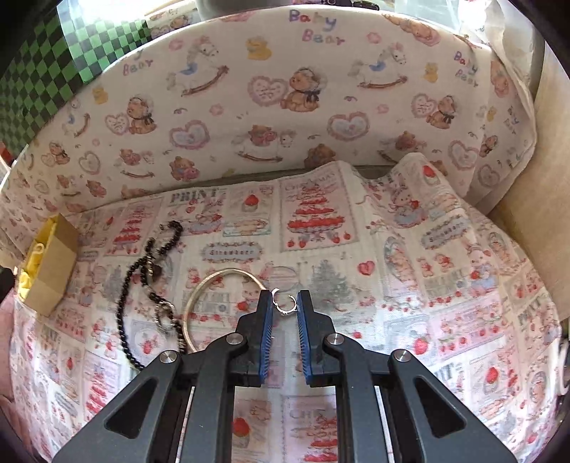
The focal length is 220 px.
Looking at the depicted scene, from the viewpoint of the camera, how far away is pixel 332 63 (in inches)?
4.45

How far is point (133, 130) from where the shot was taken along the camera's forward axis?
0.140 meters

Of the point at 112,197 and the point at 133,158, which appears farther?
the point at 112,197

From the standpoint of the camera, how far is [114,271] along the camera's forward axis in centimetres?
15.4

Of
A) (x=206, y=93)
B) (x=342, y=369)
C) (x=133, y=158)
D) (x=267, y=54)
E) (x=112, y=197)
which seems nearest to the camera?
(x=342, y=369)

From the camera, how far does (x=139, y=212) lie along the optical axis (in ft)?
0.630

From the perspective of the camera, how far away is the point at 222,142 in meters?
0.170

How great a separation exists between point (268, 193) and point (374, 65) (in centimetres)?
13.8

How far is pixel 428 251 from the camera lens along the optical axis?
0.465 feet

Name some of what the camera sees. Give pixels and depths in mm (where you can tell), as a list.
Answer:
- black bead necklace (120, 304)
- small silver ring (286, 313)
- wooden panel (534, 214)
- bear-print padded wall (285, 107): 146 mm
- silver bangle (200, 296)

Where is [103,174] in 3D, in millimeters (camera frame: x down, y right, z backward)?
(-74, -203, -174)

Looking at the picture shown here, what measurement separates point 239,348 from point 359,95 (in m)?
0.181

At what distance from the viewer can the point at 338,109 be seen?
0.148 meters

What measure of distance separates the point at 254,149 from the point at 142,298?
0.155m

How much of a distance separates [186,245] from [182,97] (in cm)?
11.7

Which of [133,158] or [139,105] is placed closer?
[139,105]

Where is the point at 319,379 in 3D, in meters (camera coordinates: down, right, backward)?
(0.047, 0.012, -0.063)

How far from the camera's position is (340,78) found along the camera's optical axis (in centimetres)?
12.4
